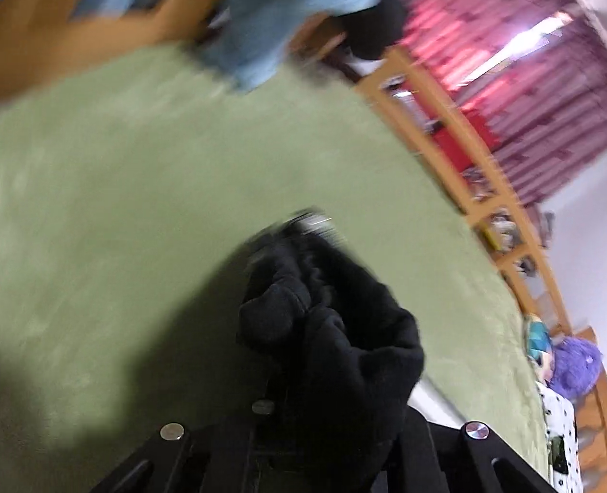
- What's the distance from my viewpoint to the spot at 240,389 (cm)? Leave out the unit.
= 18
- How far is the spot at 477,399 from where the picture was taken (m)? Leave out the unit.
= 0.42
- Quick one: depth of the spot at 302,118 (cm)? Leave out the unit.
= 53
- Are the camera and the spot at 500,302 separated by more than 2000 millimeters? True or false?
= false
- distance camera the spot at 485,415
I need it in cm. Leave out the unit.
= 41
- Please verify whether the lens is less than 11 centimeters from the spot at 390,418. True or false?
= true
